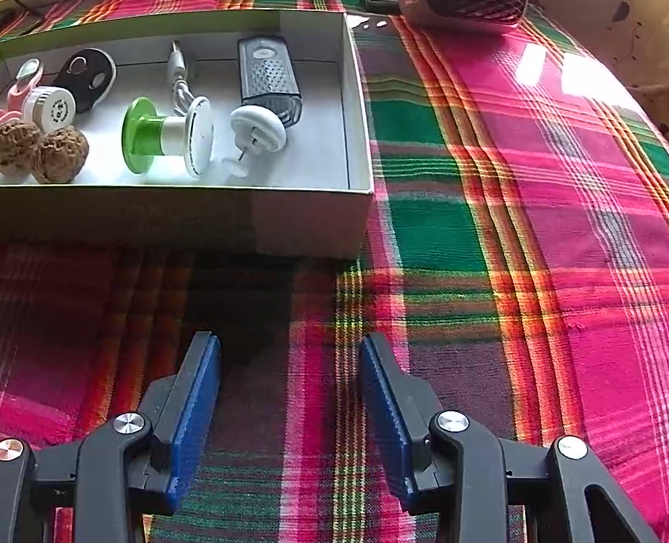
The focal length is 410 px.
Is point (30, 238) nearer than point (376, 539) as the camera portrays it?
No

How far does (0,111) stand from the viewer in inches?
6.55

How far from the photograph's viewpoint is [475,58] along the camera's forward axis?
26.3 cm

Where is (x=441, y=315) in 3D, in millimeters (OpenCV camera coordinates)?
(38, 16, 144)

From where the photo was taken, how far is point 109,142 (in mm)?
176

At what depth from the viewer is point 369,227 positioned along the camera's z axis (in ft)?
0.53

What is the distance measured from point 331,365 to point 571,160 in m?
0.18

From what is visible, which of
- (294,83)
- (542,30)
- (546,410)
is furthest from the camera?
(542,30)

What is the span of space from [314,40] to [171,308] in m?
0.17

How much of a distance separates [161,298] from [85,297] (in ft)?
0.10

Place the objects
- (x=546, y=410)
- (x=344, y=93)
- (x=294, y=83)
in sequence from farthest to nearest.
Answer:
1. (x=344, y=93)
2. (x=294, y=83)
3. (x=546, y=410)

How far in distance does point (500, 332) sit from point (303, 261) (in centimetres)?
7.7

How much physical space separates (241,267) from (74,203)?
0.07 metres

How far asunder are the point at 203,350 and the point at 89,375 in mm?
50

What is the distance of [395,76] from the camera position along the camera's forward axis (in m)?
0.23

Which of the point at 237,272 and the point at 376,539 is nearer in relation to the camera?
the point at 376,539

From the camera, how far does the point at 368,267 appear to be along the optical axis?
15.2 centimetres

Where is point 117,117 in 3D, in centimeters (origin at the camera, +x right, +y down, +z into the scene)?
(-11.5, -8.2, 18.7)

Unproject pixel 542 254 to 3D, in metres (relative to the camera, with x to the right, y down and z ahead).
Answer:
(0.091, -0.006, 0.165)

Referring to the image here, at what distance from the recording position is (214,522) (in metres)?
0.10

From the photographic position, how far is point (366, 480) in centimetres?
11.2

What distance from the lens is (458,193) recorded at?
0.18m
